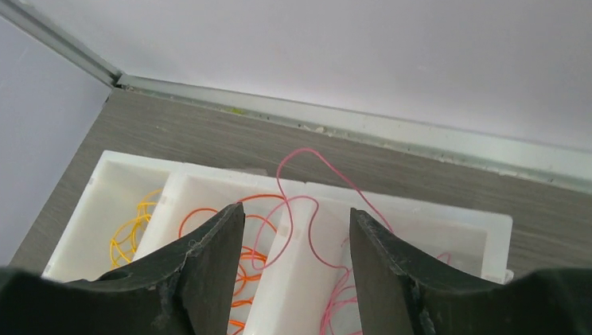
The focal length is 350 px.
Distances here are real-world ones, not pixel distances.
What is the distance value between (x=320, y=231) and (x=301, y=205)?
2.5 cm

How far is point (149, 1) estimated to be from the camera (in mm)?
322

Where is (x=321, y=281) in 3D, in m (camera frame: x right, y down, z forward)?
(0.019, 0.084, 0.251)

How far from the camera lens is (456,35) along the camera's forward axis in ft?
0.660

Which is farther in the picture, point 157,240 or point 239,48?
point 239,48

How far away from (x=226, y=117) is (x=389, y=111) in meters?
0.191

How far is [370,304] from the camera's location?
101mm

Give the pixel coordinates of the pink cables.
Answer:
(331, 165)

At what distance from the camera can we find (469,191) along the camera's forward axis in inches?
10.03

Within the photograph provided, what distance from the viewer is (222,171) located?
272 millimetres

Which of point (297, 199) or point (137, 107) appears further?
point (137, 107)

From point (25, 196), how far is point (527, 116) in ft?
2.236

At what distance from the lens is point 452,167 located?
26.7cm

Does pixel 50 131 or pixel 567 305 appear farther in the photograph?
pixel 50 131

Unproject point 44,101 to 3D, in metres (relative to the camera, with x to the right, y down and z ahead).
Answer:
(-0.395, -0.103, 0.544)

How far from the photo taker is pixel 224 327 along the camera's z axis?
0.115 metres

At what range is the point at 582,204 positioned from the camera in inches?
8.65

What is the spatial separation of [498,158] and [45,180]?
650 mm

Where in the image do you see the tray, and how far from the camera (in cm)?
(134, 161), 32.7 cm
